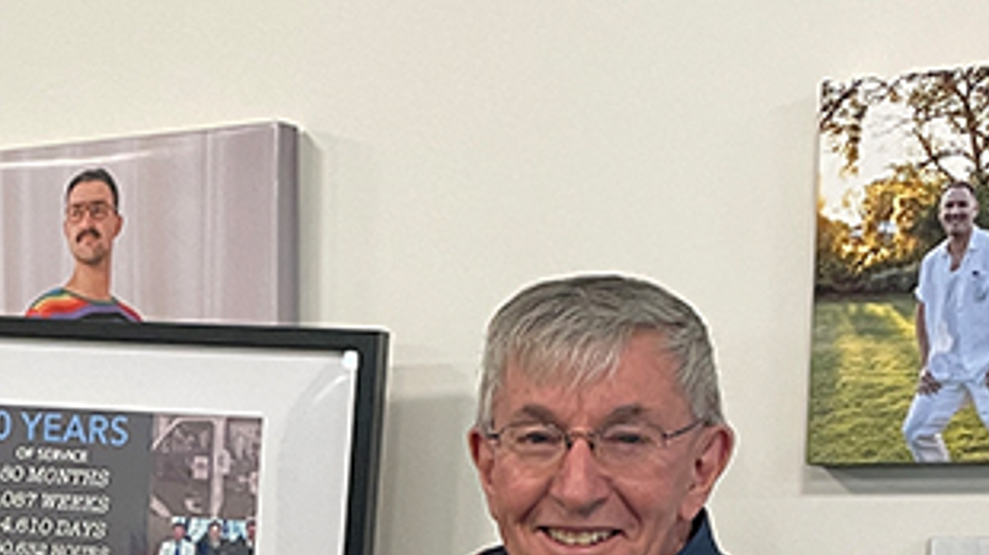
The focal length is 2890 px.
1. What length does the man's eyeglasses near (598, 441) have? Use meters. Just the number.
0.16
